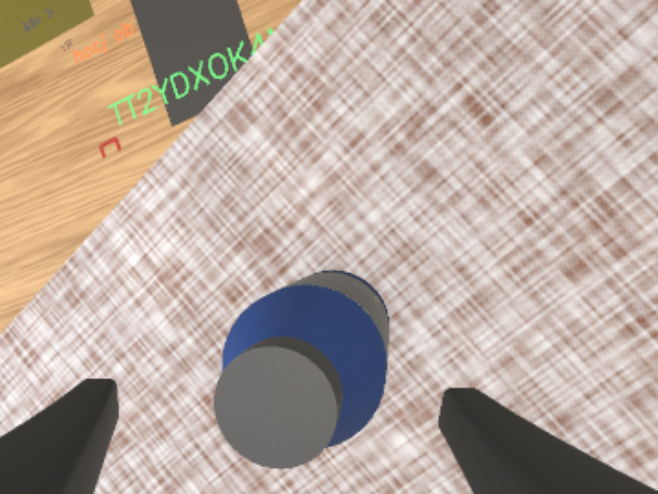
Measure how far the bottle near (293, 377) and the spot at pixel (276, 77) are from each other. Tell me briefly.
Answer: They're about 163 millimetres apart.
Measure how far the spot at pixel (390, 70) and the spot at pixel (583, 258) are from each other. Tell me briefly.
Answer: They're about 108 millimetres apart.
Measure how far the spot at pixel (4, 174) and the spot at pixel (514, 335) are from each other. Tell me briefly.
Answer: They're about 260 millimetres apart.
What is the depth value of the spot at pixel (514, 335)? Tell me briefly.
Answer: Roughly 239 millimetres.
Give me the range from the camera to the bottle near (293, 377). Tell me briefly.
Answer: I'd estimate 124 millimetres.
